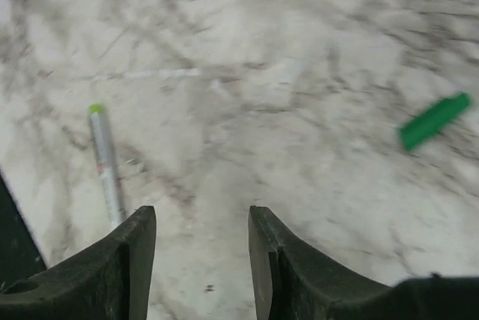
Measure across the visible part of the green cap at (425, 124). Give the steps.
Physical size: about 4.2 cm
Edges: (401, 142), (468, 95)
Apparent size = sqrt((468 - 401)^2 + (142 - 95)^2) = 82 px
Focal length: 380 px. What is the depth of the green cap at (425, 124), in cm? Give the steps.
Distance from the camera = focal length * physical size / apparent size = 380 * 4.2 / 82 = 19.5 cm
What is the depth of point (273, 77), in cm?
24.6
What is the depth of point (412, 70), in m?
0.22
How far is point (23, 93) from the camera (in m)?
0.31
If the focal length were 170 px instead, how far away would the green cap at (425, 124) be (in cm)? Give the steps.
Distance from the camera = focal length * physical size / apparent size = 170 * 4.2 / 82 = 8.7 cm
